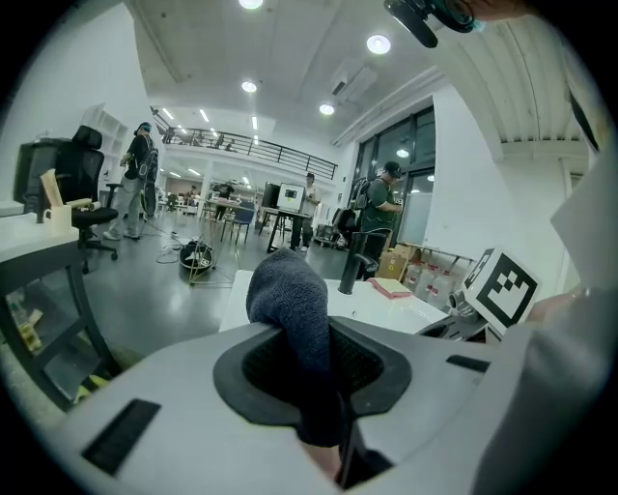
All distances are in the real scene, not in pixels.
Q1. how far apart the point at (x=429, y=276) and the point at (x=225, y=334)
A1. 8.2ft

Q2. Is the cloth at (x=293, y=314) out past 0.16ft from the camera? Answer yes or no.
A2. yes

Q3. Which has the lower depth value, the point at (x=280, y=199) or the point at (x=200, y=246)?
A3. the point at (x=200, y=246)

Q4. The point at (x=285, y=191) vs the point at (x=225, y=334), which is nearer the lens?
A4. the point at (x=225, y=334)

Q5. Let me know the depth of the point at (x=429, y=276).
A5. 5.7ft

Q6. I'd like the distance from the camera to the point at (x=407, y=189).
A6. 10.5ft

Q7. What's the range from the camera to the point at (x=293, y=137)?
A7. 16.4ft

